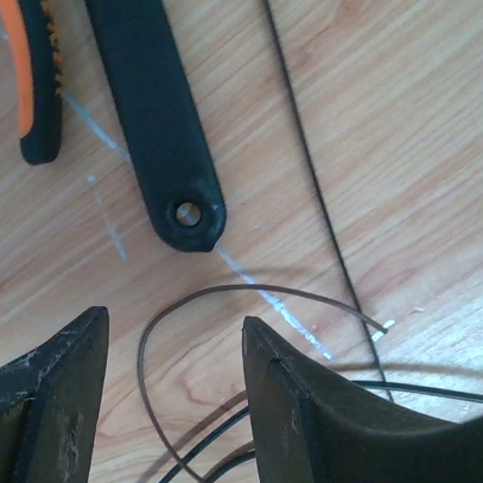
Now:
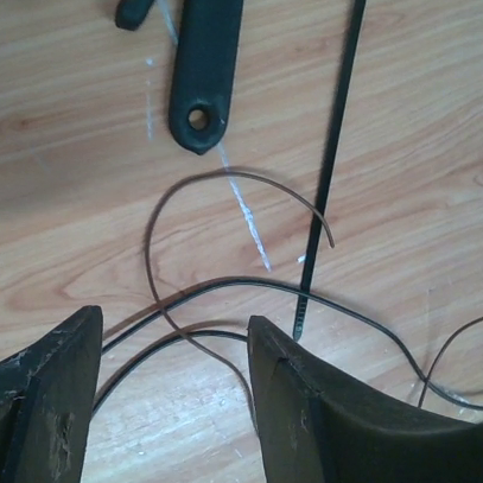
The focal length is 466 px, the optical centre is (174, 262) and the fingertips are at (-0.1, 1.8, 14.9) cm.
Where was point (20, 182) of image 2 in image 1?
[19, 340]
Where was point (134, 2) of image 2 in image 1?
[28, 141]
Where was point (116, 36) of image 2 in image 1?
[43, 170]
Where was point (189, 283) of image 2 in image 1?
[229, 396]
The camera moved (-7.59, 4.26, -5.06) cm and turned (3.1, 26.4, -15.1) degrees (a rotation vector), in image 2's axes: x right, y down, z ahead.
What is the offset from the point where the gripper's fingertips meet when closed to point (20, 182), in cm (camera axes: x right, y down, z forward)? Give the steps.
Same point in image 1: (19, 340)
Lens distortion: small
With the camera's turn undone = (19, 340) rotated by (-3.1, -26.4, 15.1) degrees = (-318, 304)
Shift in x = -318 - 20 = -338 px
Pixels from centre = -318 - 174 = -492 px
Depth = (focal length · move right - pixels from centre · move ahead) / shift = (466 · (-7.59) - (-492) · (-5.06)) / (-338) = (-3536.94 - 2489.52) / (-338) = -6026.46 / (-338) = 17.8 cm
Right of the camera = (x - centre x) · depth / focal length = (20 - 174) · 17.8 / 466 = -5.9 cm
Down from the camera = (y - centre y) · depth / focal length = (182 - 262) · 17.8 / 466 = -3.1 cm
Offset = (right, down, depth) - fingertips = (-5.9, -3.1, 17.8) - (-0.1, 1.8, 14.9) = (-5.8, -4.9, 2.9) cm
Between the fingers? no
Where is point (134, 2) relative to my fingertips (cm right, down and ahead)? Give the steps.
Same point in image 1: (28, 141)
Lens distortion: small
With the camera's turn undone = (28, 141) rotated by (-3.1, -26.4, 15.1) degrees = (-213, 61)
Shift in x = -213 - 134 = -347 px
Pixels from centre = -213 - 174 = -387 px
Depth = (focal length · move right - pixels from centre · move ahead) / shift = (466 · (-7.59) - (-387) · (-5.06)) / (-347) = (-3536.94 - 1958.22) / (-347) = -5495.16 / (-347) = 15.8 cm
Right of the camera = (x - centre x) · depth / focal length = (134 - 174) · 15.8 / 466 = -1.4 cm
Down from the camera = (y - centre y) · depth / focal length = (2 - 262) · 15.8 / 466 = -8.8 cm
Offset = (right, down, depth) - fingertips = (-1.4, -8.8, 15.8) - (-0.1, 1.8, 14.9) = (-1.3, -10.6, 0.9) cm
Between the fingers? no
